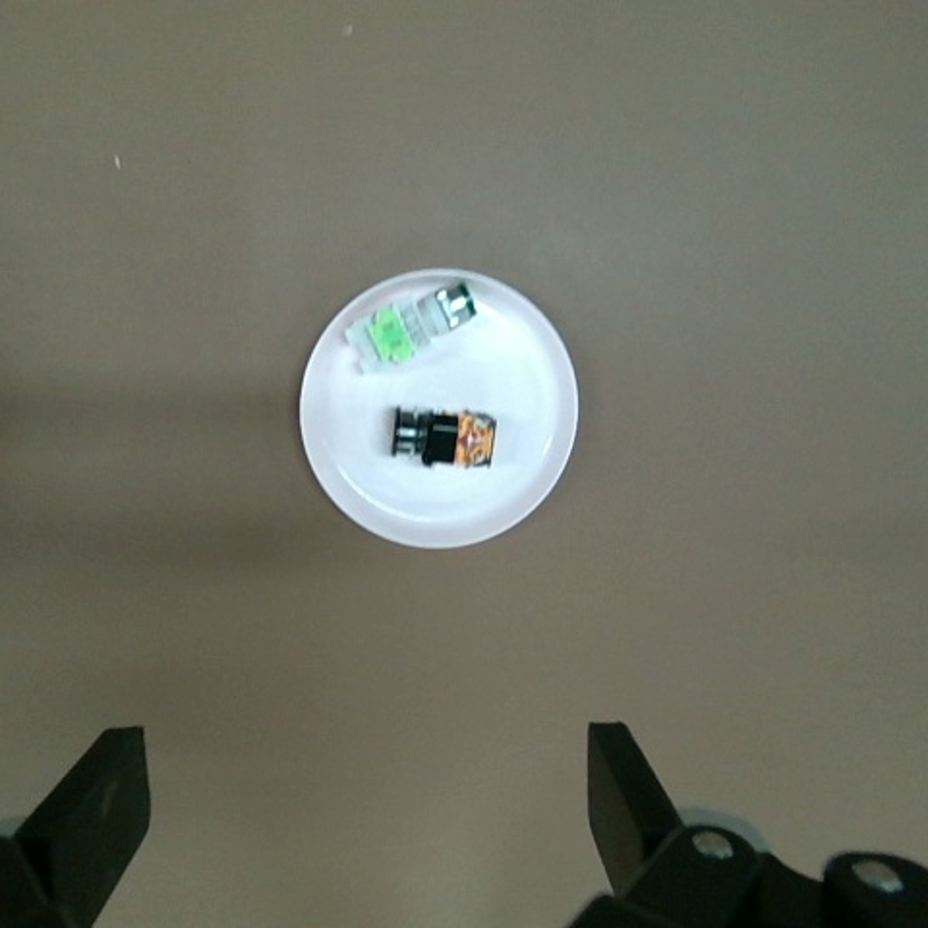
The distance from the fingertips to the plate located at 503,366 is 0.368 m.
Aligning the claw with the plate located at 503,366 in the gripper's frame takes 0.073 m right and 0.087 m up.
